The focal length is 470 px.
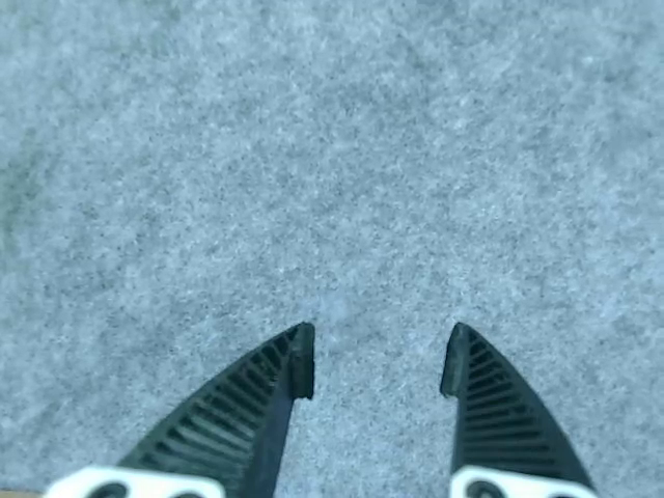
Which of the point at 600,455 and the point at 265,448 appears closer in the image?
the point at 265,448

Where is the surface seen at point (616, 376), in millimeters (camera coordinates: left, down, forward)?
(-94, 44, 163)

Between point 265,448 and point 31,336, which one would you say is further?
point 31,336

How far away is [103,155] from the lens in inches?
6.51

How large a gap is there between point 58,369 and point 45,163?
0.08m

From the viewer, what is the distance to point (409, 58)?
15.5cm

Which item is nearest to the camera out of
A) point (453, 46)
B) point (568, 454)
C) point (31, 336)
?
point (568, 454)

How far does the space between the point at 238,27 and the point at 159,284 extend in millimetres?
94

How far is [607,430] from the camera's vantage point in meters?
0.17

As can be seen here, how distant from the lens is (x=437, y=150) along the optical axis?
0.16m

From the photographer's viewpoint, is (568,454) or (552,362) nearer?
(568,454)

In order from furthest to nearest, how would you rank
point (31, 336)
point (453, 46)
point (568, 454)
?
point (31, 336)
point (453, 46)
point (568, 454)

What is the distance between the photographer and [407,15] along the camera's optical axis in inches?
6.06

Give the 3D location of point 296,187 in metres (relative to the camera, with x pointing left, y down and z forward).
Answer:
(0.017, -0.022, 0.163)

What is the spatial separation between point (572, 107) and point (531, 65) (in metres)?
0.02

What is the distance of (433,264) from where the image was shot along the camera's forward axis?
0.537 feet

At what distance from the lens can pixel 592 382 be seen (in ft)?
0.54

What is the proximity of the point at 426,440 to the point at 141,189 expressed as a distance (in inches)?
5.34

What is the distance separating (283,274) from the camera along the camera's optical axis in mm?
167

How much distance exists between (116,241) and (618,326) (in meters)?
0.18

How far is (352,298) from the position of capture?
0.17 metres

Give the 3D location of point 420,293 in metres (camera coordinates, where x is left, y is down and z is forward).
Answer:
(-0.026, 0.015, 0.165)
